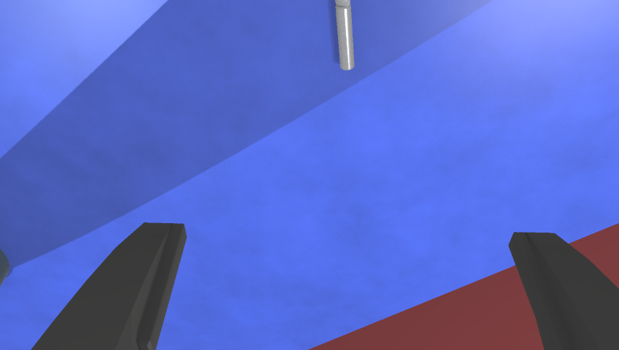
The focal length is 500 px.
**How much approach distance remains between the fingertips and the point at (447, 112)?
[A] 18.0 inches
[B] 8.8 inches
[C] 12.6 inches
[D] 25.9 inches**
B

**Does the end effector have to travel left to line up with the point at (409, 177)?
[A] Yes
[B] No**
B

**How far should you strafe to line up with the point at (63, 234)?
[A] 9.0 inches to the left
[B] 9.0 inches to the right**
A

**Would the hand remain short of the point at (409, 177) following a 20 inches forward move along its axis?
[A] No
[B] Yes**
A

**Which way is the point at (447, 112) from the gripper, left or right?
[A] left
[B] right**
B

**In the direction the gripper is pointing, how far off is the point at (63, 234)?
[A] 8.9 inches
[B] 4.5 inches
[C] 1.2 inches
[D] 2.3 inches**
A

